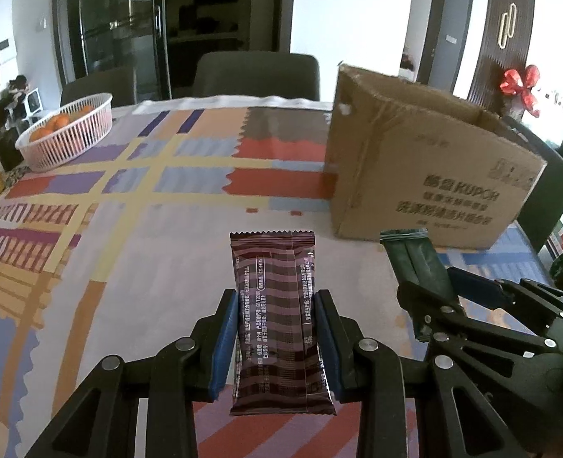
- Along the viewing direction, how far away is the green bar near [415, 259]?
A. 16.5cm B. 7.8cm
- A.
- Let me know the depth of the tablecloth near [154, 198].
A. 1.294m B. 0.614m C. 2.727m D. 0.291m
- D.
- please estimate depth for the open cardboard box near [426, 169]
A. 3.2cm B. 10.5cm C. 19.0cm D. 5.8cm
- C.
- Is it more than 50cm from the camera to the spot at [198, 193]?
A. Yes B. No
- B.
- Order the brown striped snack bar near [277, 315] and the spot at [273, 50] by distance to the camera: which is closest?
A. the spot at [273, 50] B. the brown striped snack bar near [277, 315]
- B.
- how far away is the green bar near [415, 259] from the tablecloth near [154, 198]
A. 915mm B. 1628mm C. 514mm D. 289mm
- D.
